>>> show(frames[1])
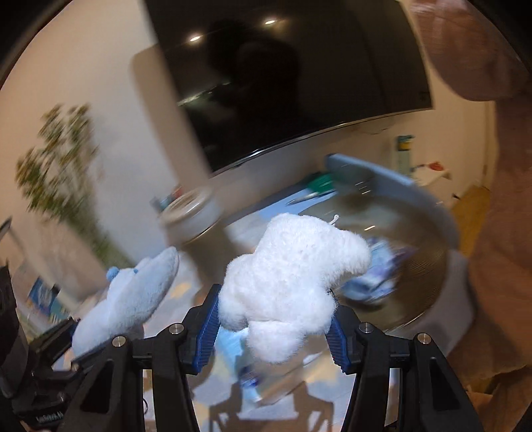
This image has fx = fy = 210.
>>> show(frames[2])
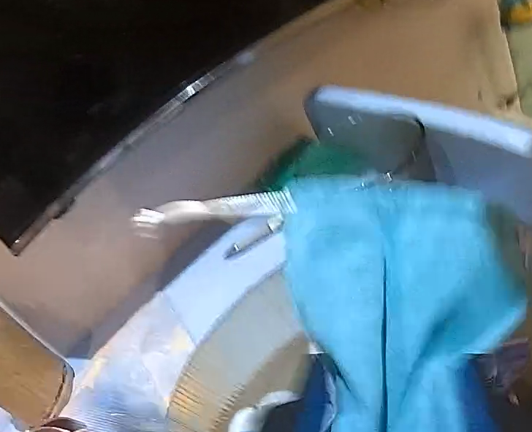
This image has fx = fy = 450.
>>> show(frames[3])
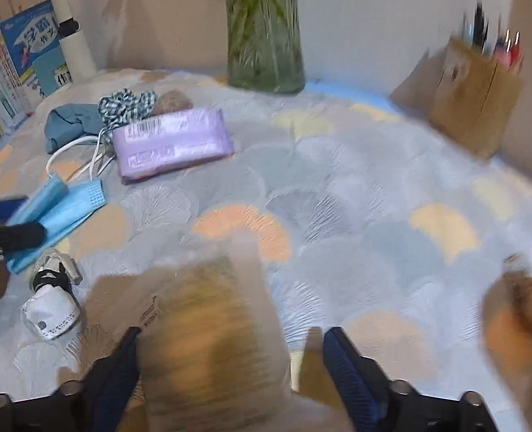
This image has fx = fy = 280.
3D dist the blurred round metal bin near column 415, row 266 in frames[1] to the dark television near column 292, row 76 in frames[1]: 47 centimeters
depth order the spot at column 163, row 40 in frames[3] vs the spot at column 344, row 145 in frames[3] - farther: The spot at column 163, row 40 in frames[3]
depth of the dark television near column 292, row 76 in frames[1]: 37 centimeters
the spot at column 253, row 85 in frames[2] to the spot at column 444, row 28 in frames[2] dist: 32 centimeters
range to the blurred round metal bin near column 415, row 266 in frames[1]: 26 centimeters
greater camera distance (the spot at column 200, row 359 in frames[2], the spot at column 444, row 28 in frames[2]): The spot at column 444, row 28 in frames[2]
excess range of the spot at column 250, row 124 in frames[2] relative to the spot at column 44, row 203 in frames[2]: 17 centimeters
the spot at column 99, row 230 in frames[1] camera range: 41 centimeters
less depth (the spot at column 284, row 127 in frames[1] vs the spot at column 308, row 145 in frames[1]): The spot at column 284, row 127 in frames[1]
